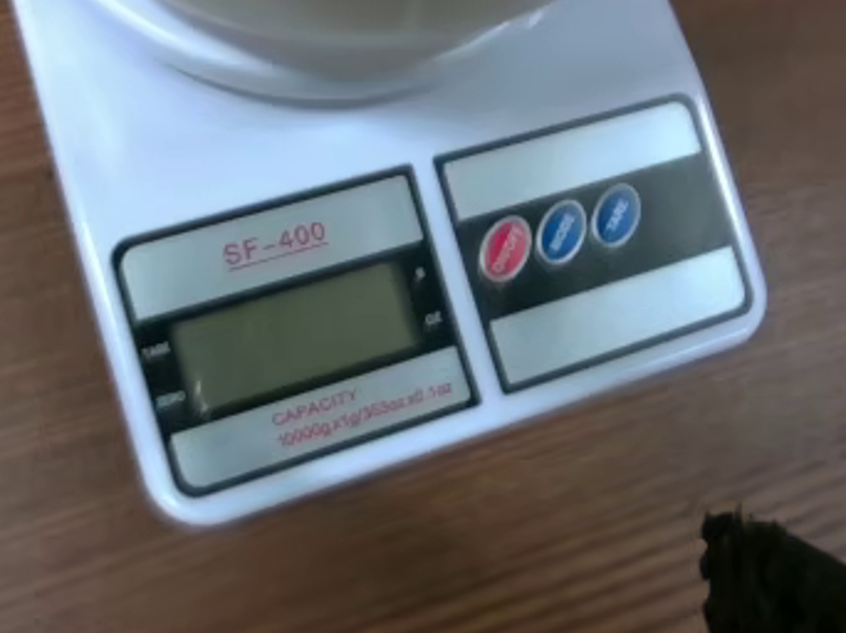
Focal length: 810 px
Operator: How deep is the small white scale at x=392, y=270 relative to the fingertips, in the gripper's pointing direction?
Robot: roughly 8.8 centimetres
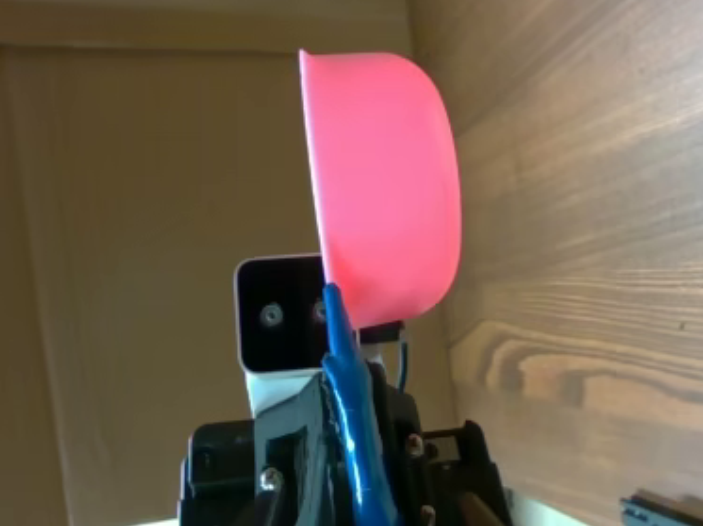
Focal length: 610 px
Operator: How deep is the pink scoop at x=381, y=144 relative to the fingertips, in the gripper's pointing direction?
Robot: roughly 6.2 centimetres
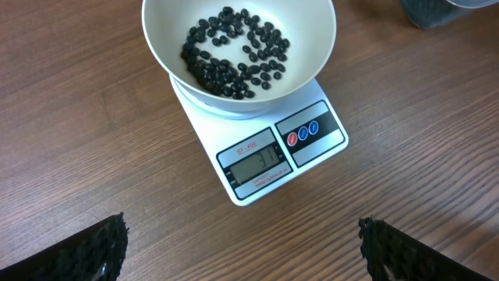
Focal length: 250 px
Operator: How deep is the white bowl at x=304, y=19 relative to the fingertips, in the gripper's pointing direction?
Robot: roughly 22.2 centimetres
